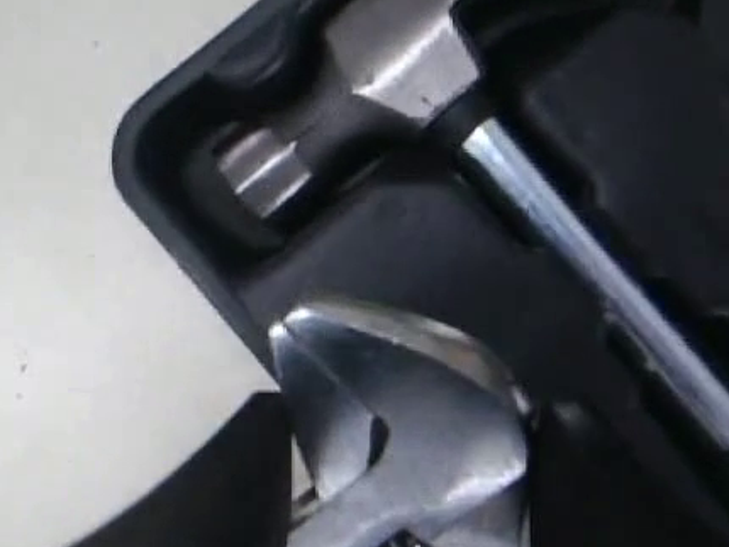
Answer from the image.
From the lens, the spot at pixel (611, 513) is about 8.5cm away.
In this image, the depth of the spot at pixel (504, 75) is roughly 17.9cm.
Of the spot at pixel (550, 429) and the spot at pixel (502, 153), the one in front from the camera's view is the spot at pixel (550, 429).
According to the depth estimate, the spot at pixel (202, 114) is 17.7cm from the camera.
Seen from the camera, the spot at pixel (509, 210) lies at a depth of 17.2cm.
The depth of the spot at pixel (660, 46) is 17.5cm.
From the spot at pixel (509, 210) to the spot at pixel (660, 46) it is 4.8cm.
